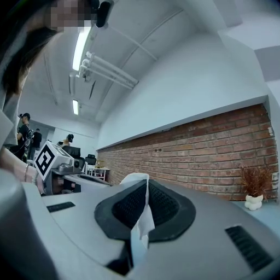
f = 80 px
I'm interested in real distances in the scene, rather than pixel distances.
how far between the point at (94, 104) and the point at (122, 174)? 3091 millimeters
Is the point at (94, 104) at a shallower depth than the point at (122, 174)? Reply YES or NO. NO
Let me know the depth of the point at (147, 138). 1194 millimeters
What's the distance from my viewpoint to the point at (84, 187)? 132 millimeters
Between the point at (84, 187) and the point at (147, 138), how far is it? 1092 millimeters
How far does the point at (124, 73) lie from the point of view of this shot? 1536 millimeters
